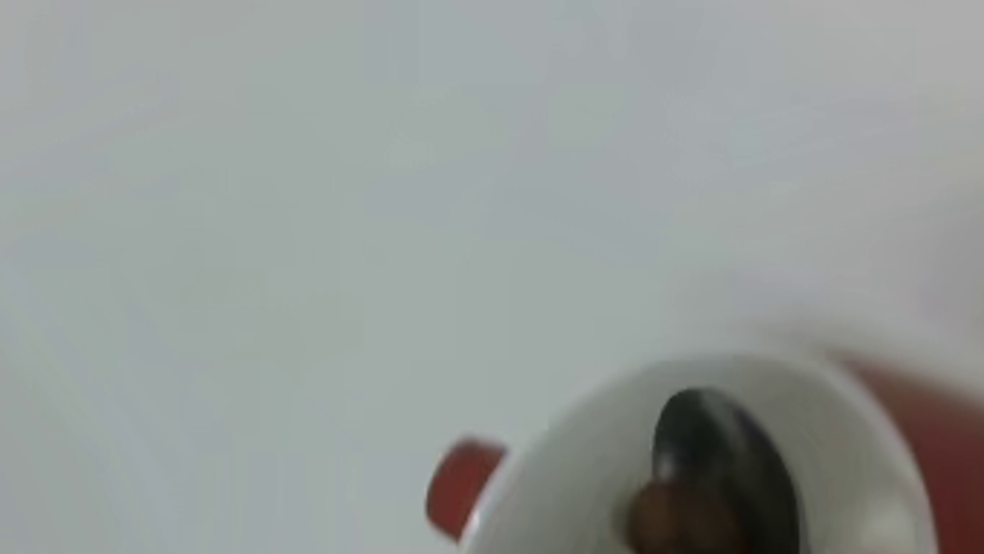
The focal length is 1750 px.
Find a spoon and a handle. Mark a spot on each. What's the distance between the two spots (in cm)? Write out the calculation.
Spoon: pixel (705, 437), depth ≈ 23.2 cm
Handle: pixel (463, 457), depth ≈ 37.7 cm
Gap across the image ≈ 2.3 cm
Depth gap = 37.7 - 23.2 = 14.5 cm
Total distance = sqrt(gap across the image^2 + depth gap^2) = sqrt(2.3^2 + 14.5^2) = 14.7 cm
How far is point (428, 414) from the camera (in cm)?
39.3
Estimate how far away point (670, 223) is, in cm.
35.6
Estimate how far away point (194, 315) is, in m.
0.469
